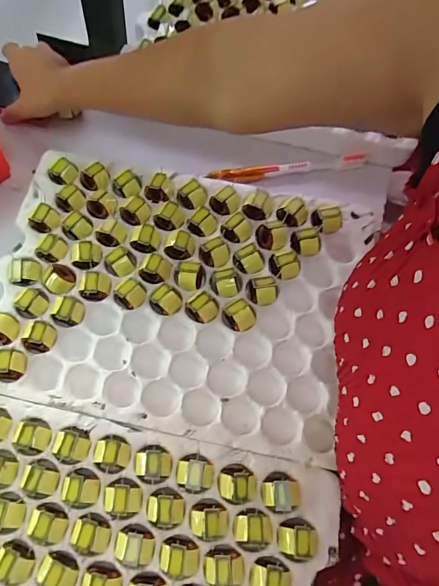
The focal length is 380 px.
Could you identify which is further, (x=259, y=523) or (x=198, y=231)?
(x=198, y=231)

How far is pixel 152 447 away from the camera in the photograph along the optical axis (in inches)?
12.82

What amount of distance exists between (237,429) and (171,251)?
19.4 cm

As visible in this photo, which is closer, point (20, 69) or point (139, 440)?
point (139, 440)

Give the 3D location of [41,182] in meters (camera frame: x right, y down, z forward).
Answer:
(-0.207, -0.124, 0.430)

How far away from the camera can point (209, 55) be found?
35.2 cm

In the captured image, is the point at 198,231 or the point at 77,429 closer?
the point at 77,429

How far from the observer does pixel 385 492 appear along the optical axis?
0.239 metres

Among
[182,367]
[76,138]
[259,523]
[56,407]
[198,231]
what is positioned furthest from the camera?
[76,138]

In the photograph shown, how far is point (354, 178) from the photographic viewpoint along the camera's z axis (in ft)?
1.673

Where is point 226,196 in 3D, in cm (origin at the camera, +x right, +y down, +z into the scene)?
(0.4, -10.2, 43.7)

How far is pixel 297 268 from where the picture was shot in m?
0.410

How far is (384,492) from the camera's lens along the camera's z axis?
0.787 ft

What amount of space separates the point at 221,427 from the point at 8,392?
20.4 cm

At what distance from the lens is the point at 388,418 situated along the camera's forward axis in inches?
9.87

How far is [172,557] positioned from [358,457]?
6.53 inches

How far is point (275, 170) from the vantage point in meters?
0.499

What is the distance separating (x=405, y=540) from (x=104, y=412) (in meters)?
0.245

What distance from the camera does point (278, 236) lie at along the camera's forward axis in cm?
42.3

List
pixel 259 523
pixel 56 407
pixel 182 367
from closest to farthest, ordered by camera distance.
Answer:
1. pixel 259 523
2. pixel 56 407
3. pixel 182 367

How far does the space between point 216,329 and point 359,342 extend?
13.4 cm

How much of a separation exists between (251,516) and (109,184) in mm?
368

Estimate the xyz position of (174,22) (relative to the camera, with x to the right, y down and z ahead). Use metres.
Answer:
(-0.065, -0.351, 0.544)
